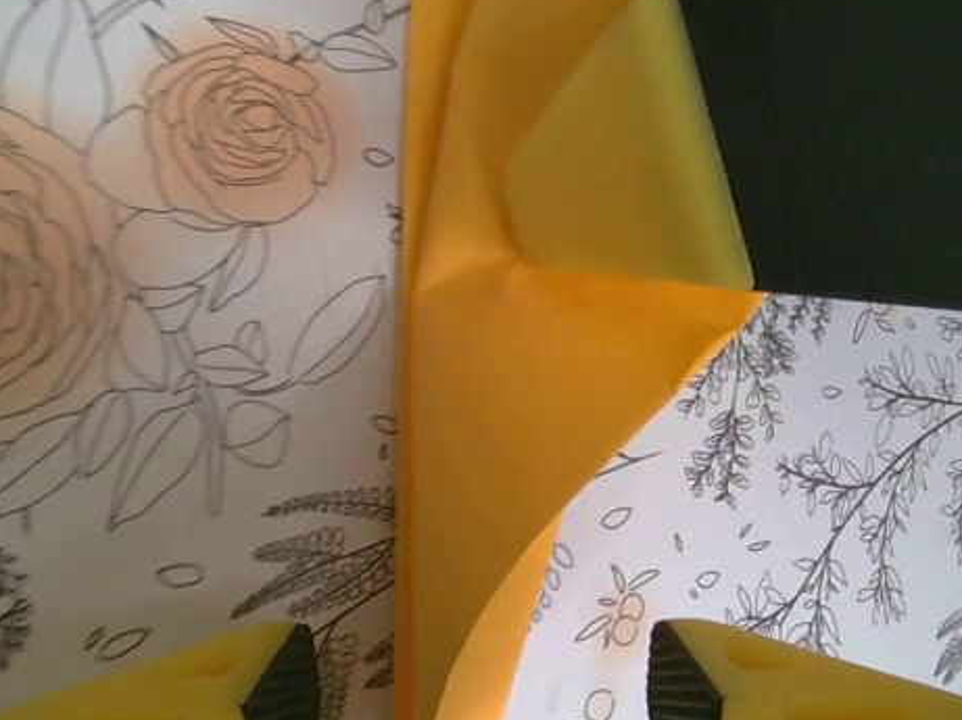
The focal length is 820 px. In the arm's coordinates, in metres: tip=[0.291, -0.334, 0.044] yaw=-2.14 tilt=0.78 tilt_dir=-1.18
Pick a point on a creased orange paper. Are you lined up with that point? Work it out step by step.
Creased orange paper: at (533, 366)
Spot straight below the gripper: (400, 626)
Gap right in the image ≈ 0.019 m
Gap up in the image ≈ 0.037 m
Image right, in the arm's axes = (cos(yaw), sin(yaw)) = (cos(-2.14), sin(-2.14)) = (-0.539, -0.842)
Image up, in the arm's axes = (-sin(yaw), cos(yaw)) = (0.842, -0.539)
Move = gap right × image right + gap up × image up = 0.019 × (-0.539, -0.842) + 0.037 × (0.842, -0.539) = (0.021, -0.036) m
New position = tip + move = (0.291, -0.334) + (0.021, -0.036) = (0.312, -0.370) m
Distance to move = √(0.021² + (-0.036)²) = 0.042 m
Lined up (within 0.02 m)? 0.042 ≥ 0.02, so no
